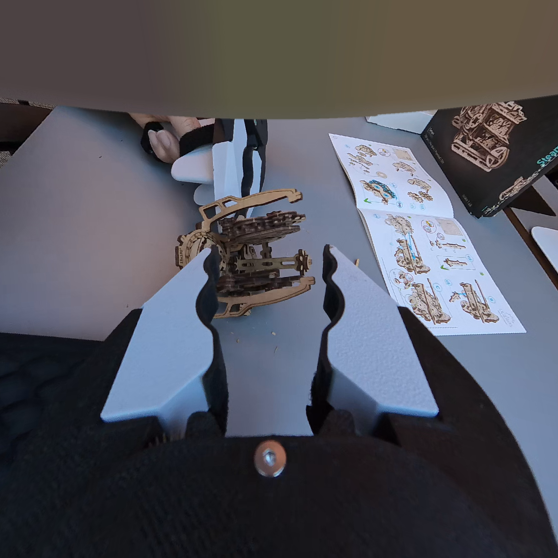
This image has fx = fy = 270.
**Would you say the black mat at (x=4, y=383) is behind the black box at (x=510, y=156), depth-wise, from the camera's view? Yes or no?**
No.

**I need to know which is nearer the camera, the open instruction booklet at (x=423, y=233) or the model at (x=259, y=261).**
The model.

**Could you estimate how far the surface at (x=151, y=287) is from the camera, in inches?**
7.9 inches.

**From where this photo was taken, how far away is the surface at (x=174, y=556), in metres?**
0.041 metres.

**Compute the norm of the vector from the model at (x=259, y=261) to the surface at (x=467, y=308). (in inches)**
8.9 inches.

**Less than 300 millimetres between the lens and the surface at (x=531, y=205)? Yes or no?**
No.

